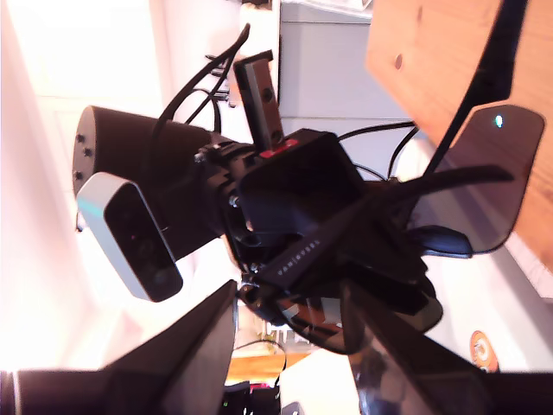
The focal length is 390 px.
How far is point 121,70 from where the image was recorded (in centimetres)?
217.6

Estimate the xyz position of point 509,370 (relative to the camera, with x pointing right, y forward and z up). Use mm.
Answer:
(171, 295, -121)

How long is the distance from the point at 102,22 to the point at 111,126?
7.268ft

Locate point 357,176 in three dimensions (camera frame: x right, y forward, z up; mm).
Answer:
(38, 197, 17)

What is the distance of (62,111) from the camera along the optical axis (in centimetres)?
229.9

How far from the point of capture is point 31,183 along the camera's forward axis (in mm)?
2411

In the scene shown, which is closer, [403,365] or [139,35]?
[403,365]

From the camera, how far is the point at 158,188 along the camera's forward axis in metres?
0.230

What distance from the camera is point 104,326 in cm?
323.9

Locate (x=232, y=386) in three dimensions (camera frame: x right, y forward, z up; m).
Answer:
(-0.109, 0.851, -0.384)

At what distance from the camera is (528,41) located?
30.0cm

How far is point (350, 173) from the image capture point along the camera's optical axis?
198 mm

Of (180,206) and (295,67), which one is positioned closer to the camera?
(180,206)

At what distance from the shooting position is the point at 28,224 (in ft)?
8.009

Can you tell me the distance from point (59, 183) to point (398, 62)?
2536 mm

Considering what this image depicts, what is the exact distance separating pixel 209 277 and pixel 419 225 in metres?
3.088

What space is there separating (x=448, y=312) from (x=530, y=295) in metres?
0.115

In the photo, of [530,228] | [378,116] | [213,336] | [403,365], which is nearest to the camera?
[403,365]

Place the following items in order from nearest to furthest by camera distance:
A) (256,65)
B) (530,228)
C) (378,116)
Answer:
1. (256,65)
2. (530,228)
3. (378,116)

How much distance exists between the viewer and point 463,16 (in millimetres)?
400

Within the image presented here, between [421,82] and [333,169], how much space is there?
0.371 meters

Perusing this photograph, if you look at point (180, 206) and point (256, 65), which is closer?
point (256, 65)

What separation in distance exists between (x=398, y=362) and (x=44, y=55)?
2595 millimetres
